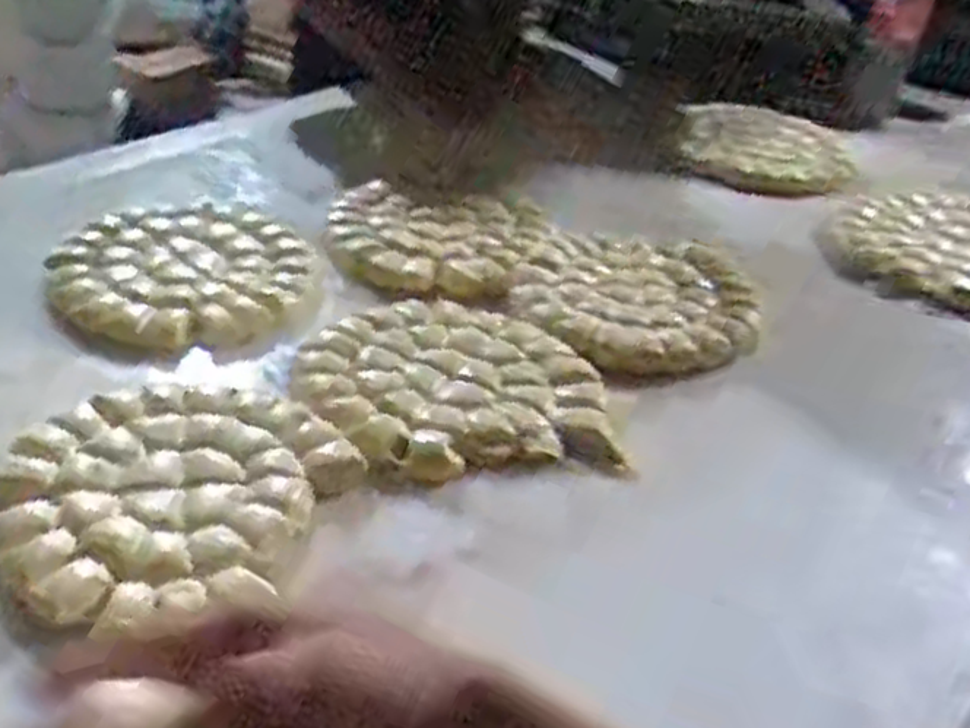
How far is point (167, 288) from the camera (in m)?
1.08
